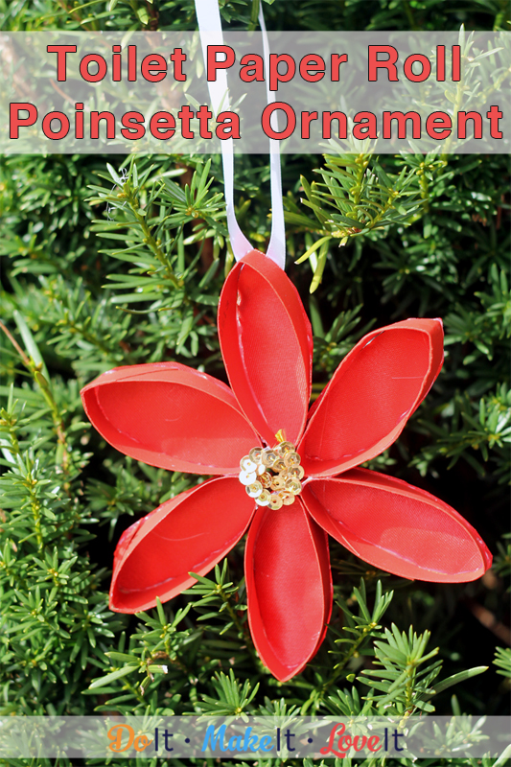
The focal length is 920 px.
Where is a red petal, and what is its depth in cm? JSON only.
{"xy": [267, 346], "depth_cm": 29.1}
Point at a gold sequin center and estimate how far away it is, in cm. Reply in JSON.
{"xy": [272, 474], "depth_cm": 29.2}
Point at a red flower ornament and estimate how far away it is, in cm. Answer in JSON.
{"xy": [263, 481], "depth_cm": 28.1}
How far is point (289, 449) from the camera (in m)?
0.283
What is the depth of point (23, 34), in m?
0.319
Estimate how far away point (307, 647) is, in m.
0.283
